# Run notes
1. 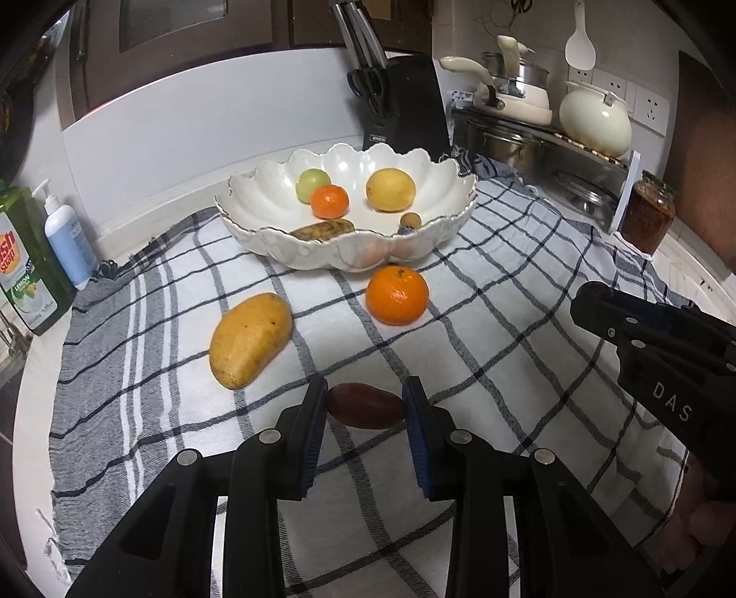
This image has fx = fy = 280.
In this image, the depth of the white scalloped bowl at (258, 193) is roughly 326 mm.
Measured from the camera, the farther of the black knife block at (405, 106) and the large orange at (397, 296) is the black knife block.
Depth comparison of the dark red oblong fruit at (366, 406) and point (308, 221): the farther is point (308, 221).
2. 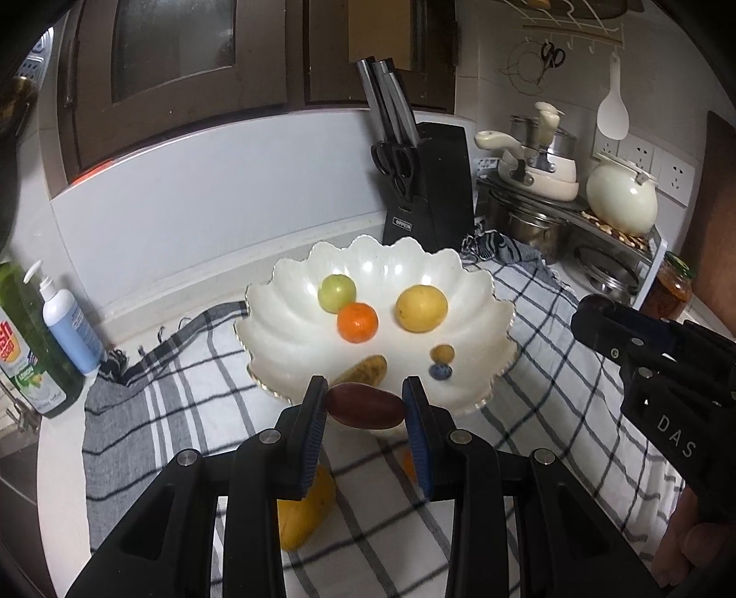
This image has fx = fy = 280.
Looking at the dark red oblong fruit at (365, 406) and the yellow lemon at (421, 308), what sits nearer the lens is the dark red oblong fruit.
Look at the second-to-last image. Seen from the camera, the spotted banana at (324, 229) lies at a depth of 248 mm.
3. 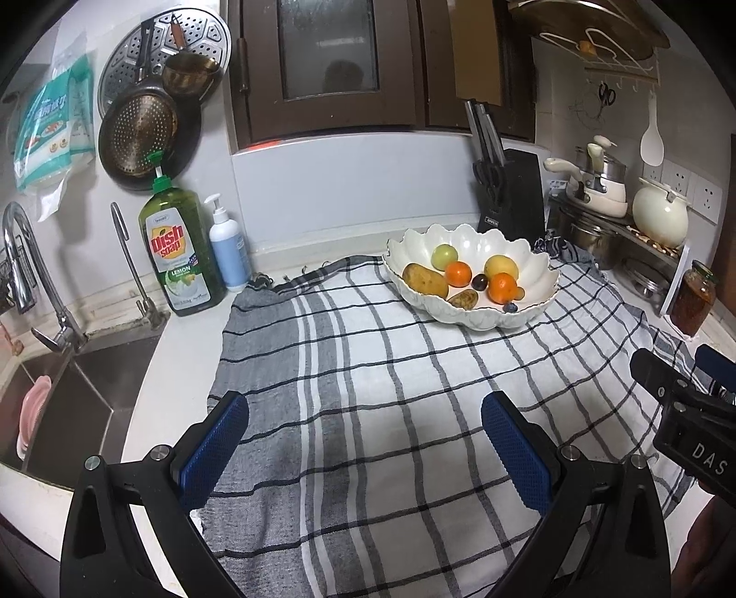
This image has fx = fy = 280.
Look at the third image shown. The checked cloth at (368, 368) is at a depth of 335 mm.
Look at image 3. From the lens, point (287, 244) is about 548 mm away.
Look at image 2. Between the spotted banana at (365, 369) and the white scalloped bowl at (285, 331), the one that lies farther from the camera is the white scalloped bowl.
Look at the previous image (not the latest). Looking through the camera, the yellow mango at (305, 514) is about 159 mm away.
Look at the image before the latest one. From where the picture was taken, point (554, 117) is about 241 mm away.
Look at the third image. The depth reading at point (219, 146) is 399 mm.
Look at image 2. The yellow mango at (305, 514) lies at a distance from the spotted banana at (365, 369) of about 138 mm.
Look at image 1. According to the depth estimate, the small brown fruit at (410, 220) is 289 mm from the camera.
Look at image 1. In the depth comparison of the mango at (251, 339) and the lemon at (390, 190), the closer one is the mango.
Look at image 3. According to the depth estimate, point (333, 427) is 268 mm from the camera.
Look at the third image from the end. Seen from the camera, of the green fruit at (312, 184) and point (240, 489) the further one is the green fruit at (312, 184).
